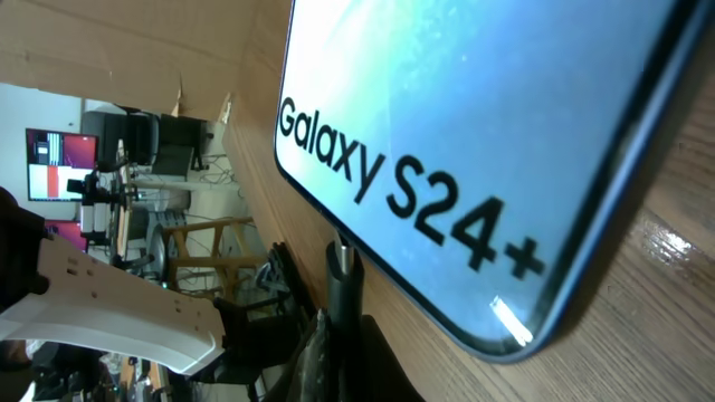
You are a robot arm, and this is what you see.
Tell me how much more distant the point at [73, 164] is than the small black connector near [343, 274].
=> Approximately 229.6 cm
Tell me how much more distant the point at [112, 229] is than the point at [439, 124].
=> Approximately 228.7 cm
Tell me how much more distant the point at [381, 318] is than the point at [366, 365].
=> Approximately 33.9 cm
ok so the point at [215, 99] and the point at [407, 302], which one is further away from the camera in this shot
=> The point at [215, 99]
